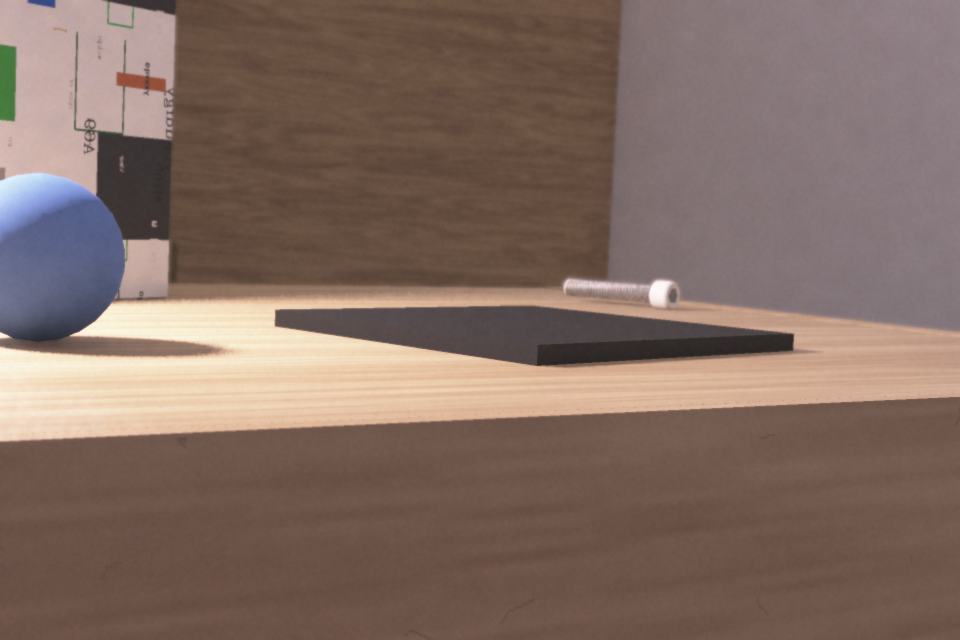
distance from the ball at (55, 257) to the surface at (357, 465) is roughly 9.7 centimeters
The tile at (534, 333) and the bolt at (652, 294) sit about 16.9 centimeters from each other.
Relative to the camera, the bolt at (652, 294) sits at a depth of 44.9 centimeters.
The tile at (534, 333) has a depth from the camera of 28.6 centimeters.
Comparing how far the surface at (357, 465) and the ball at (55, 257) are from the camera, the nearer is the surface at (357, 465).
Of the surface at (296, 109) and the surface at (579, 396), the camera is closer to the surface at (579, 396).
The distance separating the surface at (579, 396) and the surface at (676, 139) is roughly 404.1 centimeters.
